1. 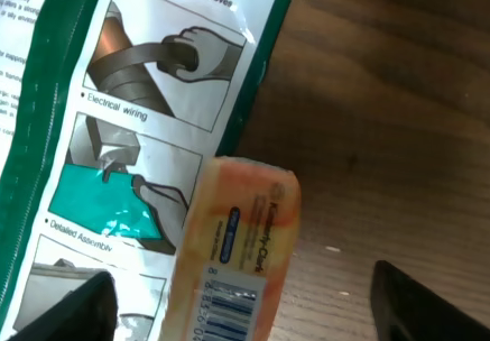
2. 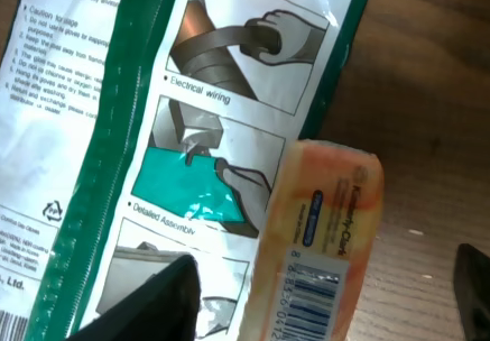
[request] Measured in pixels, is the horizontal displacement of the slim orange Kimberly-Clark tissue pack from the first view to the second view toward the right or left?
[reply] right
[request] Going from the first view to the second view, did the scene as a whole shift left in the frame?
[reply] no
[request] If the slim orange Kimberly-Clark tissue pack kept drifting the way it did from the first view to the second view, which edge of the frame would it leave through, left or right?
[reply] right
